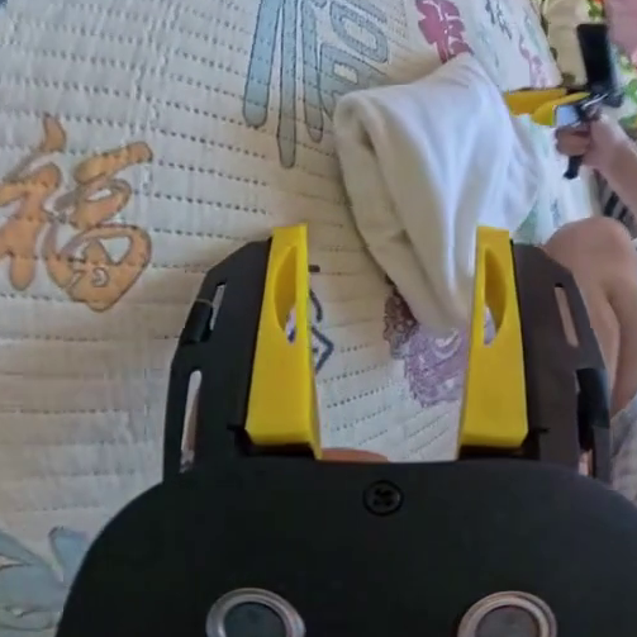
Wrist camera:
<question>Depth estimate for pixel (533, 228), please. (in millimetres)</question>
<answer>Around 401 mm.</answer>
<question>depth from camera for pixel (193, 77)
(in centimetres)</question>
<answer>I'd say 14.7 cm.</answer>
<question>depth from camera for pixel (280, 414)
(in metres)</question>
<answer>0.074 m, roughly.</answer>
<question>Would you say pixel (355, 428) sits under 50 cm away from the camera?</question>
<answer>Yes</answer>
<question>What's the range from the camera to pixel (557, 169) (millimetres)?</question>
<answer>Pixel (557, 169) sits about 535 mm away.</answer>
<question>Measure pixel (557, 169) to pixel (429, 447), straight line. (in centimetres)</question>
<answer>My estimate is 59.9 cm.</answer>
